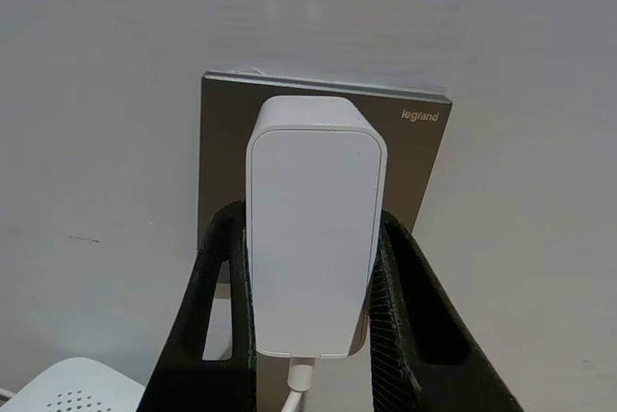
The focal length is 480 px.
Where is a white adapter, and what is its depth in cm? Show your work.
Location: (315, 226)
Edge pixels: (246, 227), (378, 227)
Span in the image = 378 - 246 = 132 px
Actual span ~ 2.9 cm
Depth = focal length * actual span / span in the image = 480 * 2.9 / 132 = 10.5 cm
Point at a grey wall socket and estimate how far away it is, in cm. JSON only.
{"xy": [425, 160], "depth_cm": 18.0}
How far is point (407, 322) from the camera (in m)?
0.09
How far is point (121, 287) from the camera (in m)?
0.22
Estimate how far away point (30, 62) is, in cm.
16.7
